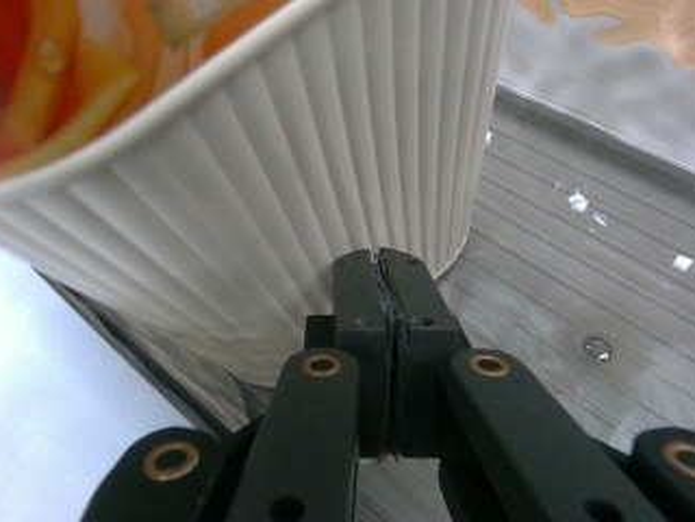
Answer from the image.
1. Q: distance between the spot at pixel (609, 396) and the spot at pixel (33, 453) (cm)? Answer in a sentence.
The distance from the spot at pixel (609, 396) to the spot at pixel (33, 453) is 18.4 cm.
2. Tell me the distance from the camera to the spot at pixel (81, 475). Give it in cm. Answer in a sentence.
Along the camera's viewing axis, the spot at pixel (81, 475) is 15.0 cm out.
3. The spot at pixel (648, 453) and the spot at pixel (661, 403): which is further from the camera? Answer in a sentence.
Of the spot at pixel (648, 453) and the spot at pixel (661, 403), the one farther from the camera is the spot at pixel (661, 403).
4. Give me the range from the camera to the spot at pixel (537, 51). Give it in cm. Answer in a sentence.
The distance between the lens and the spot at pixel (537, 51) is 16.7 cm.
